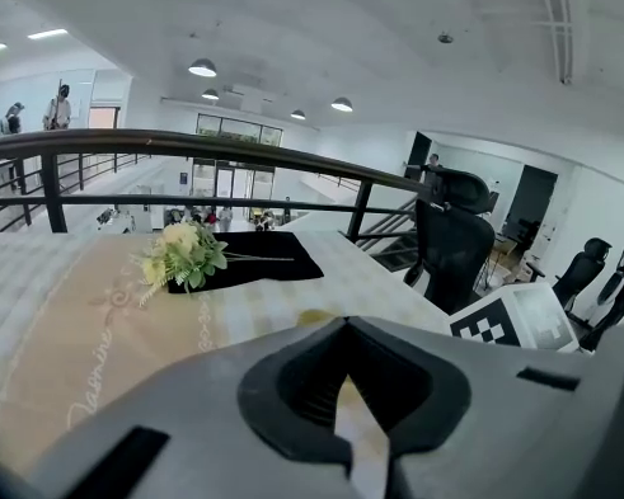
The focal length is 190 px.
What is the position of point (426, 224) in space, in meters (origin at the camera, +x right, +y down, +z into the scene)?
(0.598, -0.124, 0.892)

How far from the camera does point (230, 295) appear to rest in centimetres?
36.7

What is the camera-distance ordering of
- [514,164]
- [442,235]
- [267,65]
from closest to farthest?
[442,235] → [514,164] → [267,65]

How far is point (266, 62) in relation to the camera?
12.074 feet

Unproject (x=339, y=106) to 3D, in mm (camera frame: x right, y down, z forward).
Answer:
(575, -3407, 3783)

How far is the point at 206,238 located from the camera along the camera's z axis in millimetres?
393

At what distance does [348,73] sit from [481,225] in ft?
17.853

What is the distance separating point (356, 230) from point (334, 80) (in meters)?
5.486

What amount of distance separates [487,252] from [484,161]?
540.0cm

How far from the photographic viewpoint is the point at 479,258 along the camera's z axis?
22.89 inches

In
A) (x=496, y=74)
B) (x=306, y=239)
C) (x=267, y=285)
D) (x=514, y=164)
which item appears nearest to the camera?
(x=267, y=285)

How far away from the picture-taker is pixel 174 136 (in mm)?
525

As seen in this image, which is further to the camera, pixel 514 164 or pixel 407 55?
pixel 514 164

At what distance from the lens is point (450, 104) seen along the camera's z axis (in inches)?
105.32

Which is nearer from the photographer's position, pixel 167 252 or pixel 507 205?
pixel 167 252

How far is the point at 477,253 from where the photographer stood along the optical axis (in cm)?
58.1

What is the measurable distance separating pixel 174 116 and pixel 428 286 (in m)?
7.954

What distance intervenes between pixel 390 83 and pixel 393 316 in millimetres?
5881

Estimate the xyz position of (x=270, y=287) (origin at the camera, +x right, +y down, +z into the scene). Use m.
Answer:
(-0.089, 0.081, 0.408)

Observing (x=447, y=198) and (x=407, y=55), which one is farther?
(x=407, y=55)

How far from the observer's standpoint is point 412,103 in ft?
11.173

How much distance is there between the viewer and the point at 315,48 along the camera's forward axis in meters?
2.992

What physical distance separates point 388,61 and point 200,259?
521.2 cm
